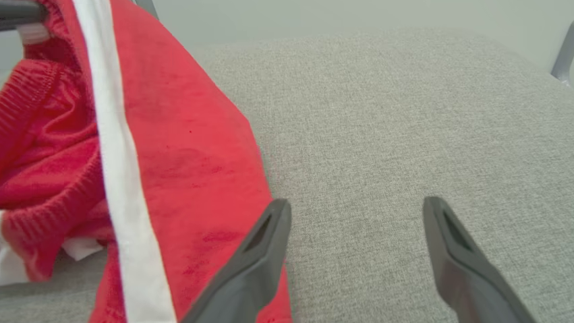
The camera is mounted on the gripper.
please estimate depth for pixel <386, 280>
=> Around 0.156 m
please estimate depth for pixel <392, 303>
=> Around 0.148 m
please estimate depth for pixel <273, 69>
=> Around 0.332 m
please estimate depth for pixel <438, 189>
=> Around 0.193 m
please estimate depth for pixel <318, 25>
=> Around 0.715 m
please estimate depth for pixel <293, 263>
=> Around 0.170 m
